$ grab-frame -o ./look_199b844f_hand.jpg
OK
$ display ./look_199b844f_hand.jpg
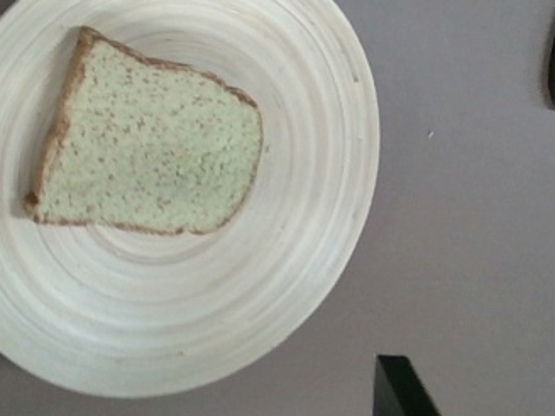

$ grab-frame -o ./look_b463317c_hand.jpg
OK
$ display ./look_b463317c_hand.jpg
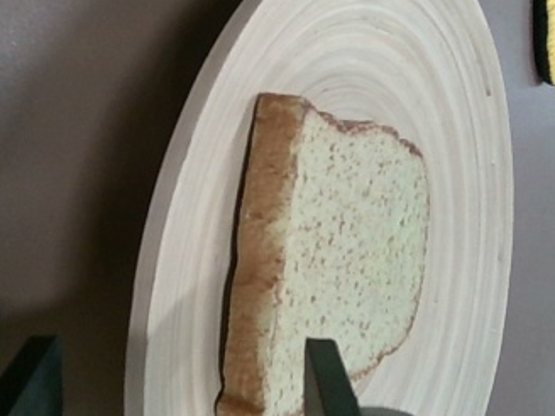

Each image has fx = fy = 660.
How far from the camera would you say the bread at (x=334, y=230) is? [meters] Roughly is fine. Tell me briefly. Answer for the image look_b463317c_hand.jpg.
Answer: Approximately 0.26 meters.
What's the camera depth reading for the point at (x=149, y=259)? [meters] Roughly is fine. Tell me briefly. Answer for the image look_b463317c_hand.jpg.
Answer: 0.17 meters, roughly.
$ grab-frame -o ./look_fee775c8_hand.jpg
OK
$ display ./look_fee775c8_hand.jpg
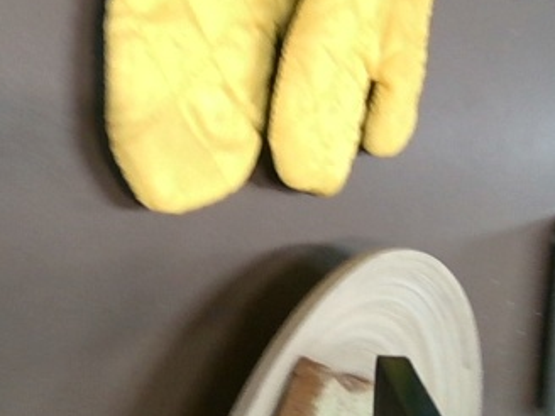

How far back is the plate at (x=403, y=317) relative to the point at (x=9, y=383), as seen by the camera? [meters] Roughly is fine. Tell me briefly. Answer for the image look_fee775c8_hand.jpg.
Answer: Estimated 0.17 meters.
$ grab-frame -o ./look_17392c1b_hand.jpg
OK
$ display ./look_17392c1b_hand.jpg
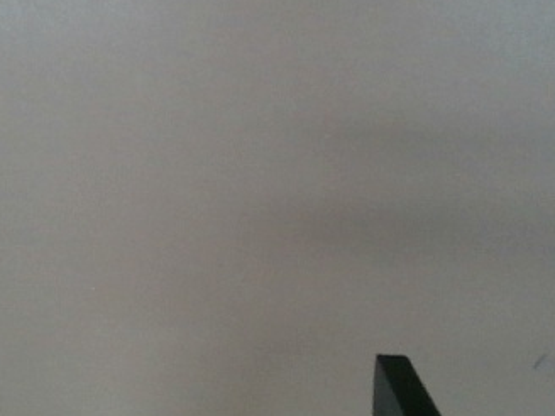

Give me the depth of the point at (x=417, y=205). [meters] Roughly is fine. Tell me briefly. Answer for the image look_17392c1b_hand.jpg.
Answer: 0.66 meters.
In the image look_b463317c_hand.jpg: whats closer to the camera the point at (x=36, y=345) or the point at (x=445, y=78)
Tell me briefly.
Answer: The point at (x=36, y=345), I think.
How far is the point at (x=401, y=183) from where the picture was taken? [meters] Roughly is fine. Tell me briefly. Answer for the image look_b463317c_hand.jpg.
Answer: Somewhere near 0.31 meters.
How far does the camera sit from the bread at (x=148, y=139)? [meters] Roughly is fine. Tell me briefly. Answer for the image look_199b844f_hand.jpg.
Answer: 0.40 meters.
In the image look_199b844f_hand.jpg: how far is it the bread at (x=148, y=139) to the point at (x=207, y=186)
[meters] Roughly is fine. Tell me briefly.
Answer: 0.06 meters
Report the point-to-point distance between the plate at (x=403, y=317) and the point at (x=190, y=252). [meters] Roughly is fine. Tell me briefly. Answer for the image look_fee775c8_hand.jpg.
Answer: Straight line: 0.16 meters.
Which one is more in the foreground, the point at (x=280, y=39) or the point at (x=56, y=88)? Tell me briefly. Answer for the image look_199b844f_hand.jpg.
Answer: The point at (x=56, y=88), I think.
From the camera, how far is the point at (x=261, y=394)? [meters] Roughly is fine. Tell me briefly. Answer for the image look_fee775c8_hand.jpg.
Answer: Somewhere near 0.30 meters.
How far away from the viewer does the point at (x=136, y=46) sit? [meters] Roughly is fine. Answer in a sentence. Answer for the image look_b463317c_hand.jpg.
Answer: It's about 0.21 meters away.
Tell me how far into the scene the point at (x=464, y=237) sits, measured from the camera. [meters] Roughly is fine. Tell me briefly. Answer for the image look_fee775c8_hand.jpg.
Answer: Approximately 0.56 meters.
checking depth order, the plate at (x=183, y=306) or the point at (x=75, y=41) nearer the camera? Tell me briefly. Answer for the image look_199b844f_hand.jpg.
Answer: The point at (x=75, y=41), I think.
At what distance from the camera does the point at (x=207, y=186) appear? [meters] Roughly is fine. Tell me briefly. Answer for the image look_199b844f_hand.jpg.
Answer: Somewhere near 0.44 meters.
